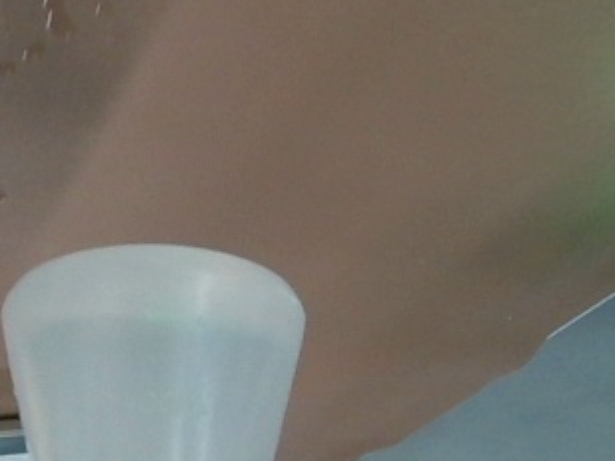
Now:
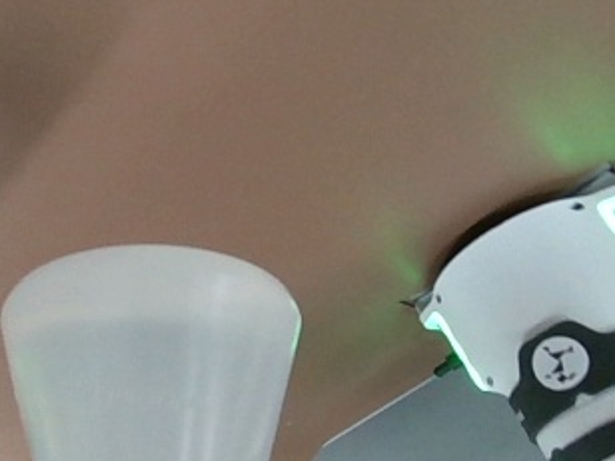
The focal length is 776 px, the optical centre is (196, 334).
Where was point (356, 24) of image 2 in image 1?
out of view
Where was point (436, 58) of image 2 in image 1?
out of view
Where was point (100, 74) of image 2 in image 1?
out of view
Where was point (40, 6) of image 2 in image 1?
out of view
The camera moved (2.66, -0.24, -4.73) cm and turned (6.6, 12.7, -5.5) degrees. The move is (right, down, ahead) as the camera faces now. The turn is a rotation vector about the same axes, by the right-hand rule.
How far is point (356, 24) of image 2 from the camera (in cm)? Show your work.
Same point in image 1: out of view, so can't triangulate
Depth ≈ 37.3 cm
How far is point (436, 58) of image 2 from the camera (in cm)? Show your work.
Same point in image 1: out of view, so can't triangulate
Depth ≈ 41.1 cm
